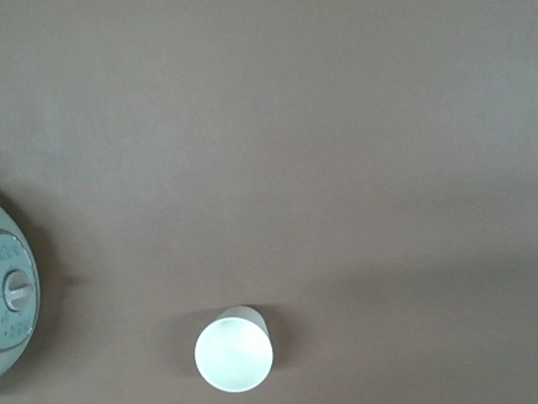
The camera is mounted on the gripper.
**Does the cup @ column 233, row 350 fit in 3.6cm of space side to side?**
no

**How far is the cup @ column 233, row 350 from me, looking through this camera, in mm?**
499mm

